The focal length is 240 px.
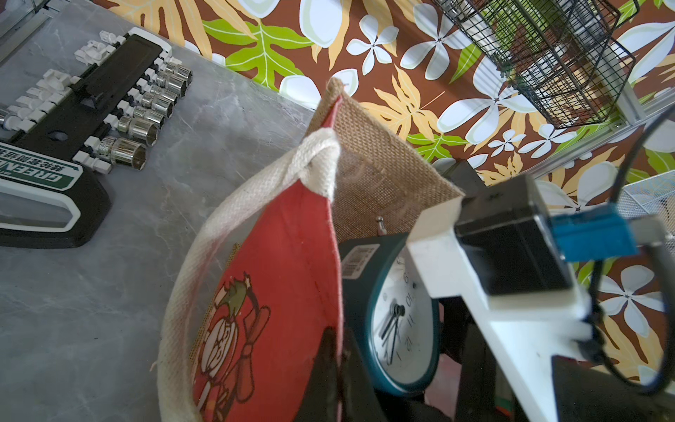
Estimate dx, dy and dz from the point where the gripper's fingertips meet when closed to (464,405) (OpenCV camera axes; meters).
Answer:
(0.057, 0.032, 0.010)

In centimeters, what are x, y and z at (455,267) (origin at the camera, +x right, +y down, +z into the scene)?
(4.2, 1.9, 8.3)

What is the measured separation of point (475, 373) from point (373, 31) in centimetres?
50.1

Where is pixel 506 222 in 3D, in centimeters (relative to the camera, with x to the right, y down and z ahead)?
(5.1, 0.4, 7.1)

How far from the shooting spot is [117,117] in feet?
0.94

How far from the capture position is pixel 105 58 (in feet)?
1.01

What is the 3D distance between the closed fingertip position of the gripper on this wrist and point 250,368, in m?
0.05

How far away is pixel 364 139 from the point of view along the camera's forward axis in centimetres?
14.8

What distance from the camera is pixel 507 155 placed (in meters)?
0.75

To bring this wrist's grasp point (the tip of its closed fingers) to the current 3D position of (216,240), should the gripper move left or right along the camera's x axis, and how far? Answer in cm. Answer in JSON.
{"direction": "left", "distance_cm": 5.3}

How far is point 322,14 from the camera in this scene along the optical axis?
412 millimetres

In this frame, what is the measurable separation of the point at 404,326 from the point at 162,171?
323 mm

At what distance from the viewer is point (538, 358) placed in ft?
0.33

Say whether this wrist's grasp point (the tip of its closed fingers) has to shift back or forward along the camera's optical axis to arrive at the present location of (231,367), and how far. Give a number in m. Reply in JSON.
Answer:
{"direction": "forward", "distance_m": 0.026}

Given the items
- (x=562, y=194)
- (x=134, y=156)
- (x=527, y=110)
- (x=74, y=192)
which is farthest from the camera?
(x=562, y=194)

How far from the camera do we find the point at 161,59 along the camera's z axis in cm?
34.7

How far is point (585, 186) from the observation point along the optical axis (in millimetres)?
701

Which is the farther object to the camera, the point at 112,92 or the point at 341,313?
the point at 112,92

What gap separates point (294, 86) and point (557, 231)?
0.53 m

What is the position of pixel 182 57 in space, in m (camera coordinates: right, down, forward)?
(-0.257, -0.237, 0.395)

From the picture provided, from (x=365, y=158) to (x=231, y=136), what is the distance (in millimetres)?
297

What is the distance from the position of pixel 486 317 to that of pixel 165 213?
1.051 feet

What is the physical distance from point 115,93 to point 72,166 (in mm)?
108

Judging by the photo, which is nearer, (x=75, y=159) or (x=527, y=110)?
(x=75, y=159)

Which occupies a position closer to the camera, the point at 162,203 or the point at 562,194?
the point at 162,203

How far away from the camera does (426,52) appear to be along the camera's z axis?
1.557 feet

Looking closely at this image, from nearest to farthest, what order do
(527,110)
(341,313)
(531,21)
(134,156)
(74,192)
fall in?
(341,313)
(74,192)
(134,156)
(531,21)
(527,110)
